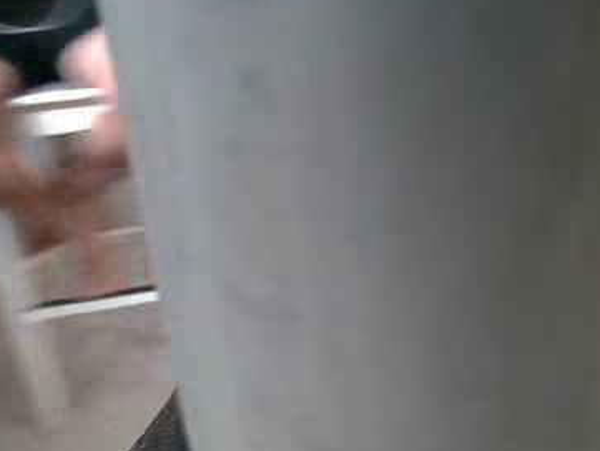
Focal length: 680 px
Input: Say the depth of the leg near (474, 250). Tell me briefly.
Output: Maybe 4.7 centimetres.
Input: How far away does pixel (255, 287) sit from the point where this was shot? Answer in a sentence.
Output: Pixel (255, 287) sits about 5.3 centimetres away.
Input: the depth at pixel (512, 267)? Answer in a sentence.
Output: The camera is 4.7 centimetres from pixel (512, 267).
